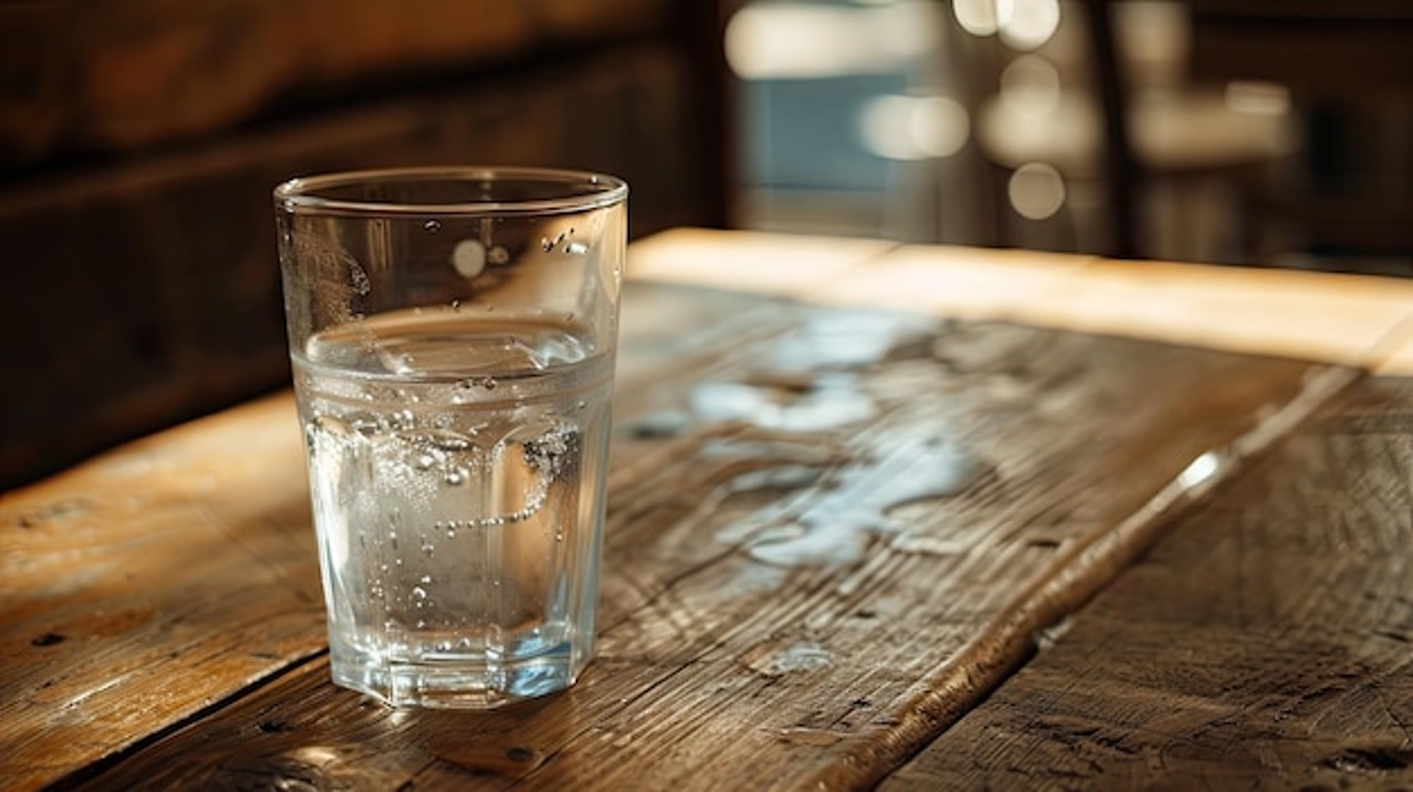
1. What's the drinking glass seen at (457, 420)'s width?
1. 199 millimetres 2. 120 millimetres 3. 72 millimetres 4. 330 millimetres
3.
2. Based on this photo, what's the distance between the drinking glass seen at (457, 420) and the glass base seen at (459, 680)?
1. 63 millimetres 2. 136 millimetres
1.
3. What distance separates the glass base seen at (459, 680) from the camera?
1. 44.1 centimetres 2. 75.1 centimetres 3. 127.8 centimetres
2.
